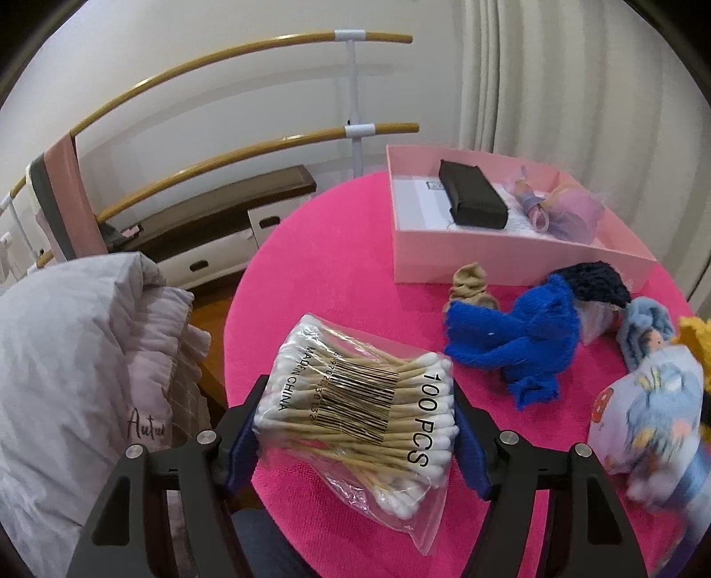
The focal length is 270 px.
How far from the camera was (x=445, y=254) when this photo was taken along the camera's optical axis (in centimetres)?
22.1

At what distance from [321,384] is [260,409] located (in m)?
0.02

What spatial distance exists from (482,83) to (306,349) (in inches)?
64.04

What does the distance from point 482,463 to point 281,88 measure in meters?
1.57

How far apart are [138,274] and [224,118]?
1105 millimetres

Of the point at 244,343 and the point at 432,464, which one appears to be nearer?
the point at 432,464

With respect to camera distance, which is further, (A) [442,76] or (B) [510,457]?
(A) [442,76]

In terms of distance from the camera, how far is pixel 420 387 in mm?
96

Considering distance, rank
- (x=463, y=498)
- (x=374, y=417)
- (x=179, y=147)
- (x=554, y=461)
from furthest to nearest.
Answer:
(x=179, y=147) → (x=463, y=498) → (x=374, y=417) → (x=554, y=461)

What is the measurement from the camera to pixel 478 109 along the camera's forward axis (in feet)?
3.75

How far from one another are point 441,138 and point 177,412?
1936 mm

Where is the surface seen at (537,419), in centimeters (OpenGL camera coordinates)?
(12.6, -7.7, -16.0)

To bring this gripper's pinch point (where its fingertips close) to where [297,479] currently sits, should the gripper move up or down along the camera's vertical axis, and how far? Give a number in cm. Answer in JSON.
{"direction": "down", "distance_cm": 7.1}

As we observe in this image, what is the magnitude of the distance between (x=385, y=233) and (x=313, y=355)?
0.23 m

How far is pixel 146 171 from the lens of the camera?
104.7 cm

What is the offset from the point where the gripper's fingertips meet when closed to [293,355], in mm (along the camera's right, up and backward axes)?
(-25, 17, 25)

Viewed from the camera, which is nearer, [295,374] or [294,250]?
[295,374]

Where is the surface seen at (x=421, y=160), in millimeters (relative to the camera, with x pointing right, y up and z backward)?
(94, 224, -375)

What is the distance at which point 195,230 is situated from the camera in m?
1.12

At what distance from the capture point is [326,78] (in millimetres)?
1077

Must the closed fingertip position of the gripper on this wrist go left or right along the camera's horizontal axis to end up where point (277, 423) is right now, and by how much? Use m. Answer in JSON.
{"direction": "left", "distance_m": 0.027}

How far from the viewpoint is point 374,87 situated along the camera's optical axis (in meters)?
1.19

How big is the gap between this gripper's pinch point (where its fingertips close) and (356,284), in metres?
0.14

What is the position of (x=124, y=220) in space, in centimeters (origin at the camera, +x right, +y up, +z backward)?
(-134.8, 51.4, -113.6)

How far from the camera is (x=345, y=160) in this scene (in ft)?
4.78

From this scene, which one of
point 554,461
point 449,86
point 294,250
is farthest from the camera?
point 449,86

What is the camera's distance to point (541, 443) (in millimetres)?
147
